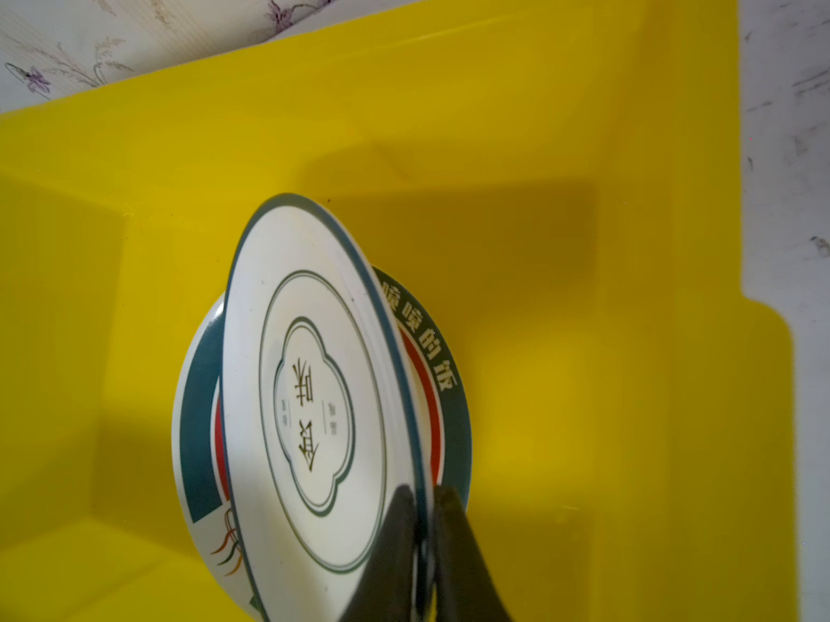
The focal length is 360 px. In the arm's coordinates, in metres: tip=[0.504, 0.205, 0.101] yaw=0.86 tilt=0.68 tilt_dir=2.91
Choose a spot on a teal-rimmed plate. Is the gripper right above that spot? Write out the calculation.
Teal-rimmed plate: pixel (447, 381)
Spot straight below the gripper: (463, 448)
Gap right in the picture ≈ -0.007 m
Gap up in the picture ≈ 0.025 m
Picture right, in the arm's axes = (cos(yaw), sin(yaw)) = (cos(0.86), sin(0.86)) = (0.652, 0.758)
Picture up, in the arm's axes = (-sin(yaw), cos(yaw)) = (-0.758, 0.652)
Move = gap right × picture right + gap up × picture up = -0.007 × (0.652, 0.758) + 0.025 × (-0.758, 0.652) = (-0.024, 0.011) m
New position = tip + move = (0.504, 0.205) + (-0.024, 0.011) = (0.480, 0.216) m
Distance to move = √((-0.024)² + 0.011²) = 0.026 m
Lined up (within 0.02 m)? 0.026 ≥ 0.02, so no
